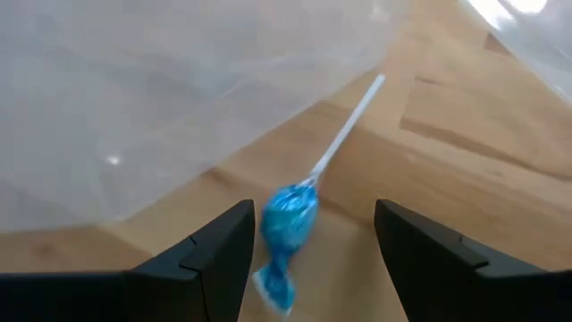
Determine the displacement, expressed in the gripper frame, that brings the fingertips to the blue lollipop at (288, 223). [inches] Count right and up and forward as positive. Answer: (-0.5, -0.1, -0.2)
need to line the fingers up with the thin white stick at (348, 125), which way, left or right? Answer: right
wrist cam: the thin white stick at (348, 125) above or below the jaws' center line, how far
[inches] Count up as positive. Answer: 1.0
